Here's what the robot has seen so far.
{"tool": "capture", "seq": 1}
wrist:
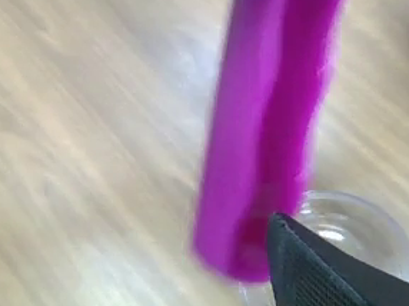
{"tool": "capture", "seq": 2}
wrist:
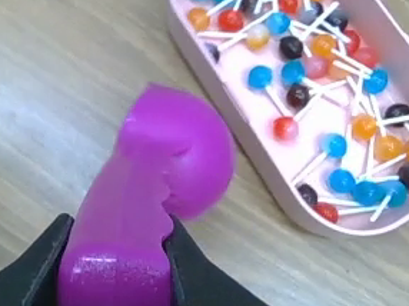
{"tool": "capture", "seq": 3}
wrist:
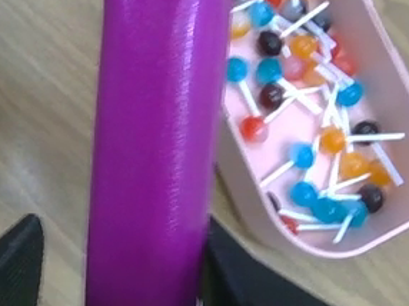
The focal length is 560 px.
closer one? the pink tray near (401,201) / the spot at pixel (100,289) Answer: the spot at pixel (100,289)
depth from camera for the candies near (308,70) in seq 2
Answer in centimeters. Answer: 33.5 centimeters
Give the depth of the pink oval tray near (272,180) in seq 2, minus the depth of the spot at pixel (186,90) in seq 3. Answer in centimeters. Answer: 19.9 centimeters
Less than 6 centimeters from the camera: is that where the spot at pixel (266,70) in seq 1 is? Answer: no
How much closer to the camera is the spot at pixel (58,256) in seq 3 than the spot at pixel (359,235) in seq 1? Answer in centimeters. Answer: 6.3 centimeters
